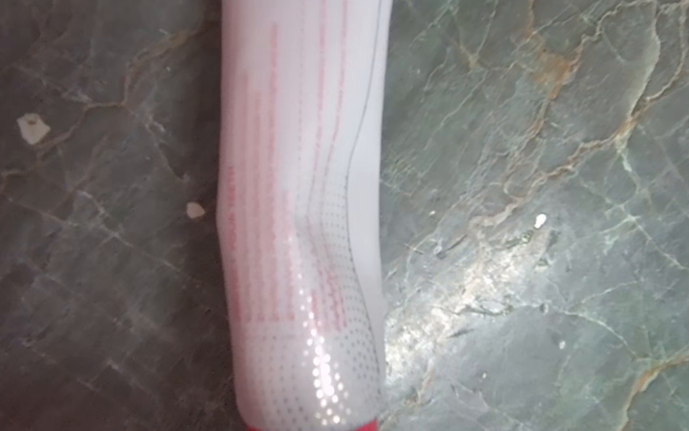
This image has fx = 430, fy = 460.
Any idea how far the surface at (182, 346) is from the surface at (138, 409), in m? 0.019 metres
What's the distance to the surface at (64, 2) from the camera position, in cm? 10.3 centimetres
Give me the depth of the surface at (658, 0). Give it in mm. 133 millimetres
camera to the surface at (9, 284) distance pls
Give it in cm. 10.2 centimetres
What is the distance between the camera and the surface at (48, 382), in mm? 104 millimetres
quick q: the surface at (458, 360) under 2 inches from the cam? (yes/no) No
